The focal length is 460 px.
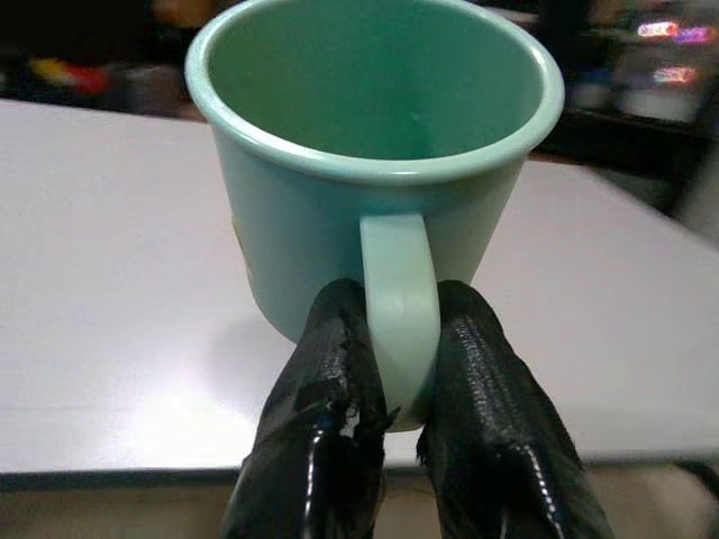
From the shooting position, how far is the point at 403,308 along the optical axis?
7.2 centimetres

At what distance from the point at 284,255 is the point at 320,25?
0.225 ft

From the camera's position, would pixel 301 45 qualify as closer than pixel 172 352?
Yes

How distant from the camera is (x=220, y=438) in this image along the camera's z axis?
0.249 metres

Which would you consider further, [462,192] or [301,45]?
[301,45]

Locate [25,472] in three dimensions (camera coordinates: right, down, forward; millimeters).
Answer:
(-163, 100, 219)

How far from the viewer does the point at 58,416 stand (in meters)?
0.247

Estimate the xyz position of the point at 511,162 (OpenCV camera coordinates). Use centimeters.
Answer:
(2.8, -1.9, 8.5)

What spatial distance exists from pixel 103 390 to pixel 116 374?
13 mm

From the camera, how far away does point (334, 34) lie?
0.131 metres

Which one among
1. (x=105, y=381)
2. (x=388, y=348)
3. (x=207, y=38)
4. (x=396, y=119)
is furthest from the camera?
(x=105, y=381)

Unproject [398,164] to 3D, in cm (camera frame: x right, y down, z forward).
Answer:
(0.6, -1.7, 7.8)

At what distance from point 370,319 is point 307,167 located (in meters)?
0.029

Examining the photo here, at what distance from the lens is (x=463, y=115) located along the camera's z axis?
5.44 inches

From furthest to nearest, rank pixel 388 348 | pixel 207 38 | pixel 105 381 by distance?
1. pixel 105 381
2. pixel 207 38
3. pixel 388 348

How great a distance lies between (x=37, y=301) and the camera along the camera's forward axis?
1.053 feet

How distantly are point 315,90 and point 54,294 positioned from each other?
0.956ft

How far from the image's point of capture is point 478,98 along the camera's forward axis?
0.130 metres

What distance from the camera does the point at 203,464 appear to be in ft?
0.770

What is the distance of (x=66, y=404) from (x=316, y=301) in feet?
0.794

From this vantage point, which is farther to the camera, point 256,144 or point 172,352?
point 172,352

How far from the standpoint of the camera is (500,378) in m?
0.063
